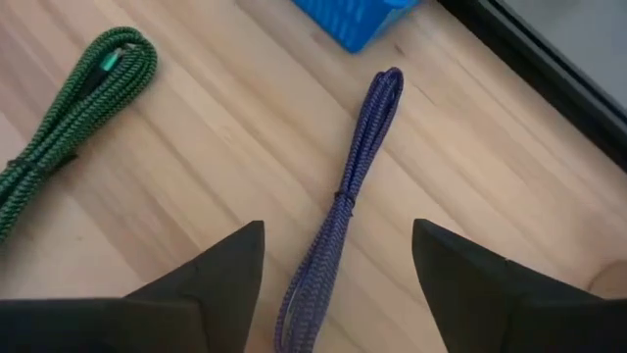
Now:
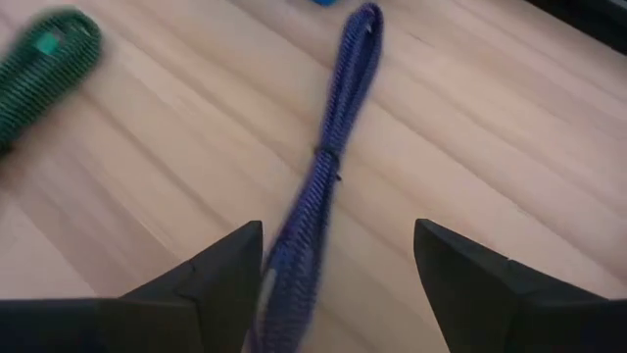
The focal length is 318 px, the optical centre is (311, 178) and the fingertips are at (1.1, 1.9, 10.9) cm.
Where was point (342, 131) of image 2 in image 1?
[360, 178]
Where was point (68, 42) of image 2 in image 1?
[126, 62]
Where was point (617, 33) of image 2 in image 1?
[577, 115]
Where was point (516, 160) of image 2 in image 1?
[489, 214]
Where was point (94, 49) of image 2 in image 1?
[149, 70]
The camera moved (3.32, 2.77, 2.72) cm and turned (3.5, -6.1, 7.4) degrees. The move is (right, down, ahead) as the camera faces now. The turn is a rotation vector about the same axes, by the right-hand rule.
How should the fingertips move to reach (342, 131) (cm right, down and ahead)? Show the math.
Same point in image 1: (360, 178)
Lens distortion: small
Corrected for the turn = (360, 178) rotated by (-3.5, 6.1, -7.4) degrees = (396, 189)
Disparity in y = 189 − 131 = 58 px
Pixels from centre = 189 − 178 = 11 px
Depth = (focal length × move down − pixels from centre × move ahead) ÷ disparity = (318 × 2.77 − 11 × 2.72) ÷ 58 = (880.86 − 29.92) ÷ 58 = 850.94 ÷ 58 = 14.7 cm
Right of the camera = (x − centre x) × depth ÷ focal length = (342 − 311) × 14.7 ÷ 318 = 1.4 cm
Down from the camera = (y − centre y) × depth ÷ focal length = (131 − 178) × 14.7 ÷ 318 = -2.2 cm
From the fingertips = (right, down, depth) − fingertips = (1.4, -2.2, 14.7) − (1.1, 1.9, 10.9) = (0.3, -4.1, 3.8) cm
Between the fingers? no
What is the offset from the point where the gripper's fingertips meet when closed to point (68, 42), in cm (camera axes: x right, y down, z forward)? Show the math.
Same point in image 1: (126, 62)
Lens distortion: small
Corrected for the turn = (126, 62) rotated by (-3.5, 6.1, -7.4) degrees = (160, 110)
Disparity in x = 160 − 68 = 92 px
Pixels from centre = 160 − 311 = -151 px
Depth = (focal length × move right − pixels from centre × move ahead) ÷ disparity = (318 × 3.32 − (-151) × 2.72) ÷ 92 = (1055.76 − (-410.72)) ÷ 92 = 1466.48 ÷ 92 = 15.9 cm
Right of the camera ≈ -12.3 cm
Down from the camera ≈ -6.9 cm
From the fingertips = (right, down, depth) − fingertips = (-12.3, -6.9, 15.9) − (1.1, 1.9, 10.9) = (-13.4, -8.8, 5.0) cm
Between the fingers? no
